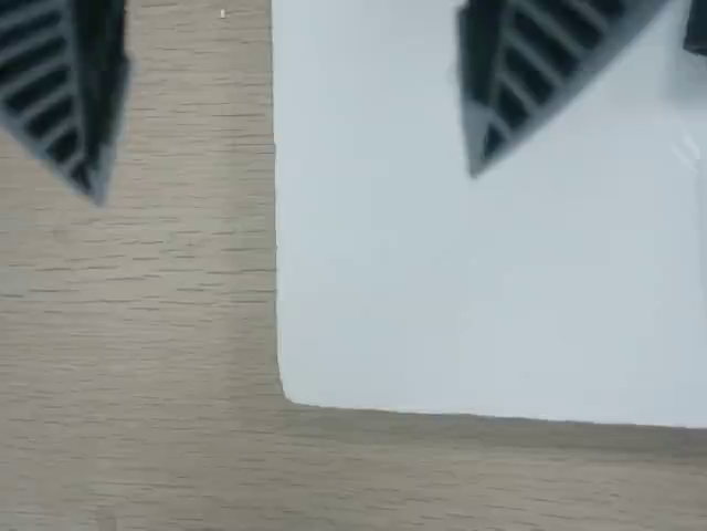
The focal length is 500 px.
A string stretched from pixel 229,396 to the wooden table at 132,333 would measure 0.061 meters.
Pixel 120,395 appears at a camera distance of 0.262 meters.
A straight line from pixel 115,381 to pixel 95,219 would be 0.086 meters long.
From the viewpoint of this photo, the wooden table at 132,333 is 0.266 meters away.
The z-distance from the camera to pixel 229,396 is 0.265 meters.
